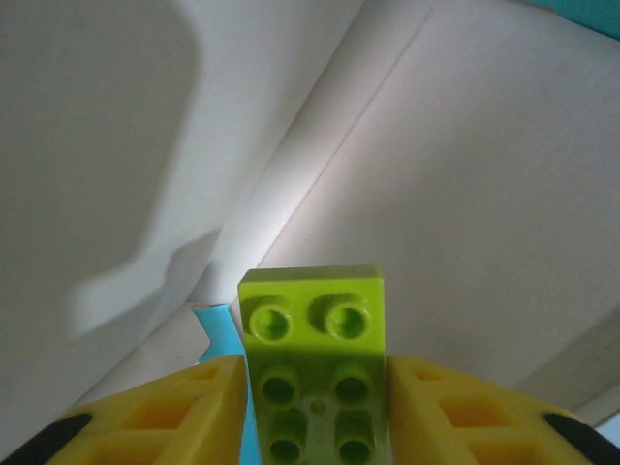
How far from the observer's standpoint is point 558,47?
0.114 meters

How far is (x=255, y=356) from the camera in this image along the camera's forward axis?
86 millimetres

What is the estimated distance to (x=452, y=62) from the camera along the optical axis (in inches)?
5.48

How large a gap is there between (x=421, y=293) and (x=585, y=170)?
0.205 feet

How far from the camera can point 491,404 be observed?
0.069 metres

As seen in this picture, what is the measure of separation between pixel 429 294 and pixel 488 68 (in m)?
0.080

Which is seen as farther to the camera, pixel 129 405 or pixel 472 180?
pixel 472 180

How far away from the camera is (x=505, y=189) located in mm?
121

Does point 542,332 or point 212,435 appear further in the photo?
point 542,332

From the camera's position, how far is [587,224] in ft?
0.342

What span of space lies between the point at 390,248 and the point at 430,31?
0.281ft

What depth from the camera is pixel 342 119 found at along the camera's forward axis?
176mm

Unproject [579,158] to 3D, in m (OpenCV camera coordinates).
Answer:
(0.077, -0.022, 0.107)

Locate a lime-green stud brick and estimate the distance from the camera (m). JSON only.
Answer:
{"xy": [312, 363], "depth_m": 0.085}

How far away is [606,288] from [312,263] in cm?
11.1

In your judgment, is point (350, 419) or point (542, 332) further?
point (542, 332)

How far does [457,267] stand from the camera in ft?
0.426

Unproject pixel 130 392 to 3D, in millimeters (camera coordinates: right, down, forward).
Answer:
(-34, 30, 72)
